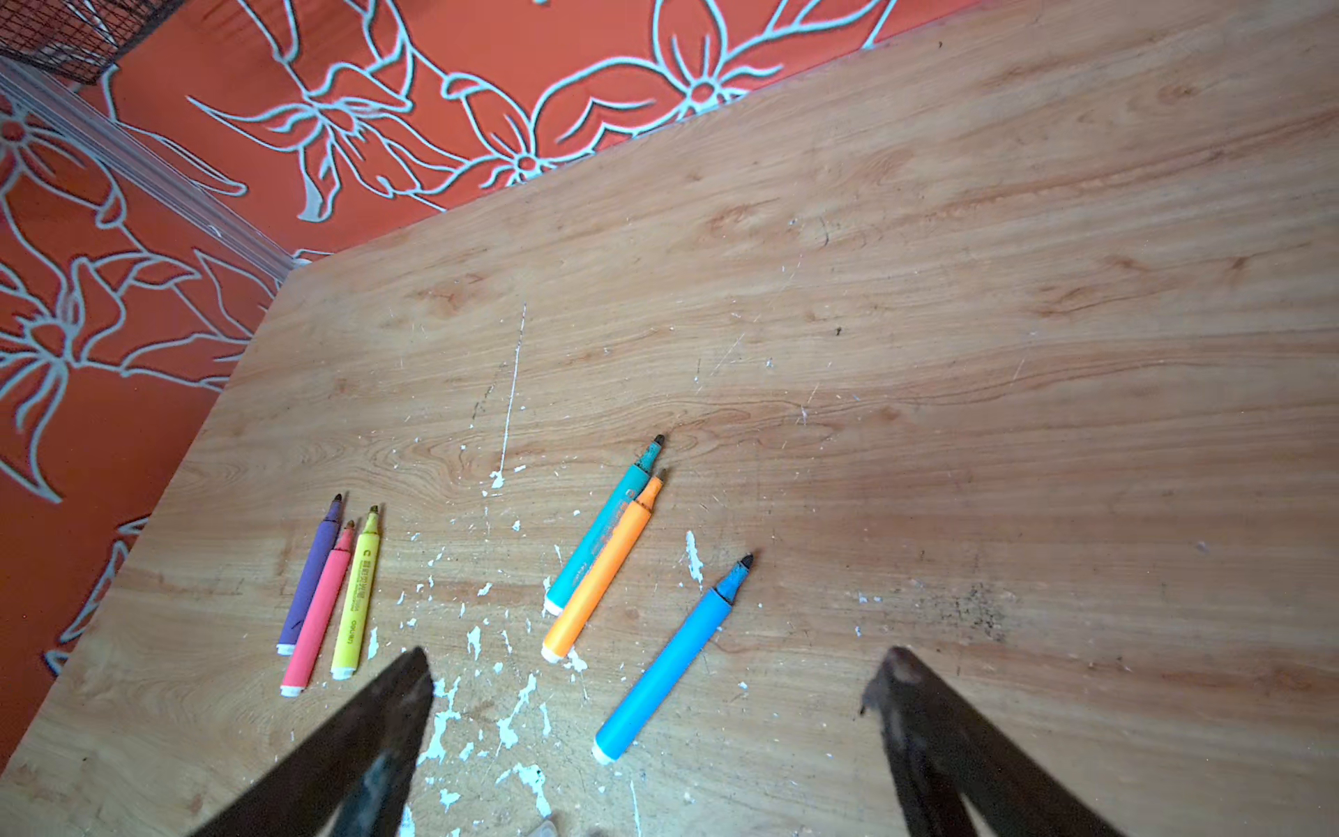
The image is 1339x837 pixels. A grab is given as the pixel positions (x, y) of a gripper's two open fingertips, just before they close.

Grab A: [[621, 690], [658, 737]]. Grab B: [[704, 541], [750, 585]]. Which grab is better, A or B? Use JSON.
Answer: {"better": "A", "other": "off_balance"}

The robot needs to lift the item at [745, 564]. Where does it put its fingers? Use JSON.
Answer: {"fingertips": [[665, 625], [709, 679]]}

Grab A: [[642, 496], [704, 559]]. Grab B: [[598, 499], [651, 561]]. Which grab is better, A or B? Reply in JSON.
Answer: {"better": "B", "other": "finger_hits_object"}

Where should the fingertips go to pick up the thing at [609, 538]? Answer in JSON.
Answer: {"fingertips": [[588, 523], [642, 567]]}

